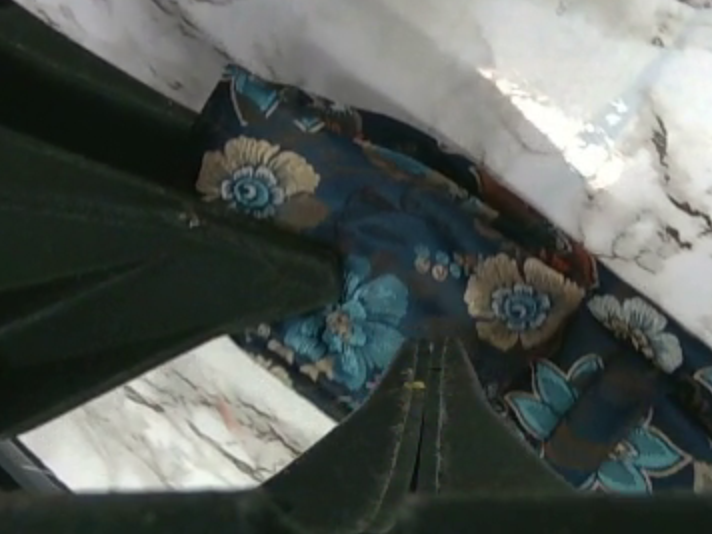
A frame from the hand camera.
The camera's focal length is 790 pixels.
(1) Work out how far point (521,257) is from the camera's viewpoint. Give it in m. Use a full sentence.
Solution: From the viewpoint of this photo, point (521,257) is 0.162 m away.
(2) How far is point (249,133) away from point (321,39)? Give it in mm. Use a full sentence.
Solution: Point (249,133) and point (321,39) are 47 mm apart.
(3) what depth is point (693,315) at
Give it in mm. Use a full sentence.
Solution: The estimated depth of point (693,315) from the camera is 164 mm.
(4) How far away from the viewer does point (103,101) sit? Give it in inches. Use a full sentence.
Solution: From the viewpoint of this photo, point (103,101) is 6.3 in away.
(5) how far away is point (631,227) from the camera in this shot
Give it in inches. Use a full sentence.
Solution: Looking through the camera, point (631,227) is about 6.5 in away.
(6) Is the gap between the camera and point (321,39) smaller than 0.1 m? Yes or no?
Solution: No.
